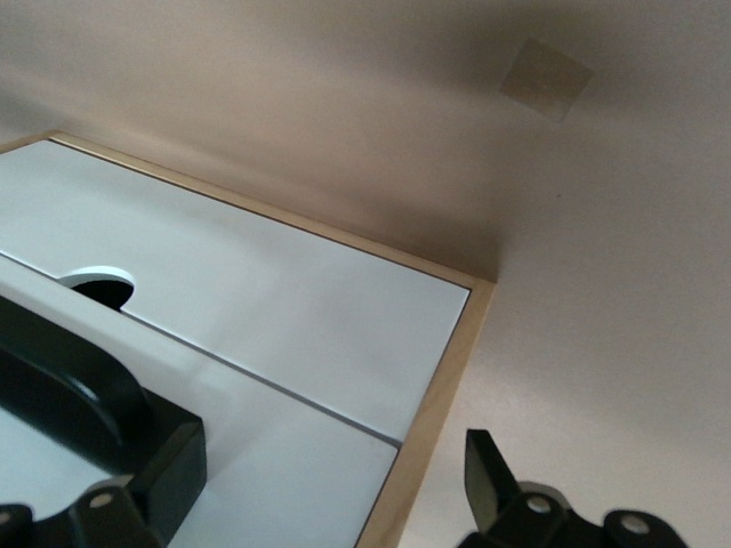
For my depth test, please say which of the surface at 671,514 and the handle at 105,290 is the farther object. the surface at 671,514
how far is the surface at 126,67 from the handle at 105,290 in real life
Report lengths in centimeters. 14.0 centimeters
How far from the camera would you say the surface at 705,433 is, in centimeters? 23.9 centimeters
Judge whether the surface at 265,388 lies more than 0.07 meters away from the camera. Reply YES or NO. YES
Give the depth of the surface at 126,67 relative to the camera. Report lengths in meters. 0.262 meters
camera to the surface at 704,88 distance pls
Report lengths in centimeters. 15.8 centimeters
